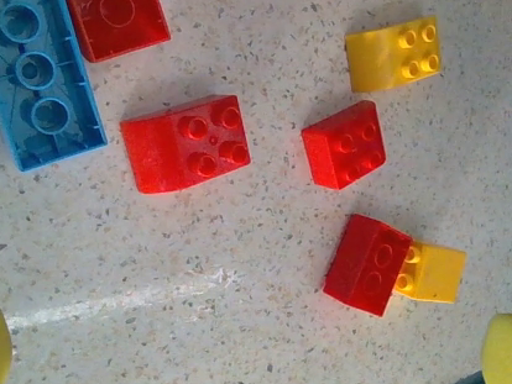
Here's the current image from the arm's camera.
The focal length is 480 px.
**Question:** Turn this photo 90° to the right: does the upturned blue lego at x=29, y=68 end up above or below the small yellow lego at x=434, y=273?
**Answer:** Above

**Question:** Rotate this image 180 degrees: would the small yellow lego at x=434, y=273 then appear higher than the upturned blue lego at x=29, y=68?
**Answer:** Yes

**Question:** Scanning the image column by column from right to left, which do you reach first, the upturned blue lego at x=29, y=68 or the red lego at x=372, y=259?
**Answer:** The red lego

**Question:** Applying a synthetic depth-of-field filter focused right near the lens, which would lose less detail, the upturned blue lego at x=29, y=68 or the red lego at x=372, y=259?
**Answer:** The upturned blue lego

